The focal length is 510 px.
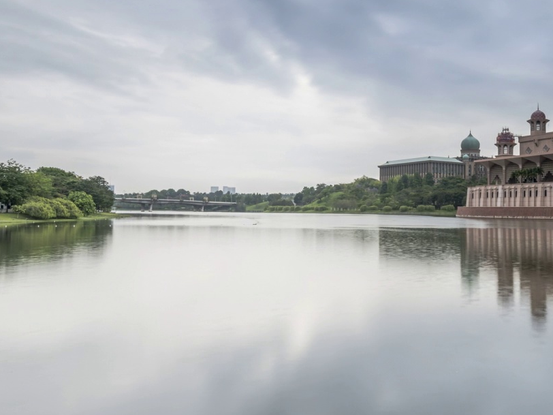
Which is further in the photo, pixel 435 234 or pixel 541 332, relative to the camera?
pixel 435 234

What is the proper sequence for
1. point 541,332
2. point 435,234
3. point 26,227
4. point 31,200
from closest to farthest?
point 541,332 → point 435,234 → point 26,227 → point 31,200

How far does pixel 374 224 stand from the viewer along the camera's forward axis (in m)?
63.2

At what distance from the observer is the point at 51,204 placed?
263 ft

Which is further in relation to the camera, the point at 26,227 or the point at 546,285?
the point at 26,227

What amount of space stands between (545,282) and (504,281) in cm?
120

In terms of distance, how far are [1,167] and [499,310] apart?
266ft

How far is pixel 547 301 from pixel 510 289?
176 centimetres

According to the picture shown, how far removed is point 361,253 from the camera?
1013 inches

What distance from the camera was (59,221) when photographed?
2999 inches

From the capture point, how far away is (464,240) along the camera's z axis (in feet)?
110

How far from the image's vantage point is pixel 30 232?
45165 millimetres

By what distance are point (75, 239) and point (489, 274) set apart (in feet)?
95.0

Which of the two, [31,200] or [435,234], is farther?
[31,200]

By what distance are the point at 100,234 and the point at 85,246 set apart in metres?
14.0

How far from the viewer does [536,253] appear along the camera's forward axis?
2428 centimetres

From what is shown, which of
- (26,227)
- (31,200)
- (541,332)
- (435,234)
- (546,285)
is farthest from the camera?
(31,200)

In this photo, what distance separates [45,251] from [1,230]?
24982mm

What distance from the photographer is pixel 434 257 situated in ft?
75.0

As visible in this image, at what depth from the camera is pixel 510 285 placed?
1490 centimetres

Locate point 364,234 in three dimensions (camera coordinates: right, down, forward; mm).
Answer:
(7346, 2208, 42055)

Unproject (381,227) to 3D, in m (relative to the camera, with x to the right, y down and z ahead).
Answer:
(11.43, 2.13, 54.35)

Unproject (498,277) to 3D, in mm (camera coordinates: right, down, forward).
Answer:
(7519, 2346, 16741)
